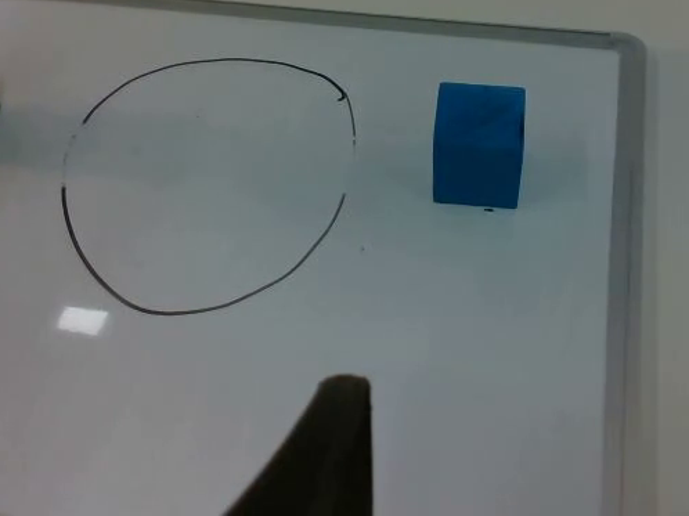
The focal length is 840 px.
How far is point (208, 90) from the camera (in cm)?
55.6
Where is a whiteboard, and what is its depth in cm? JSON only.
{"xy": [479, 316], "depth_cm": 43.3}
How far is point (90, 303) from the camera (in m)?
0.450
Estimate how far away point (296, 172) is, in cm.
50.5
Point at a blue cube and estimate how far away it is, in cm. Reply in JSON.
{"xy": [479, 122], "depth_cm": 45.3}
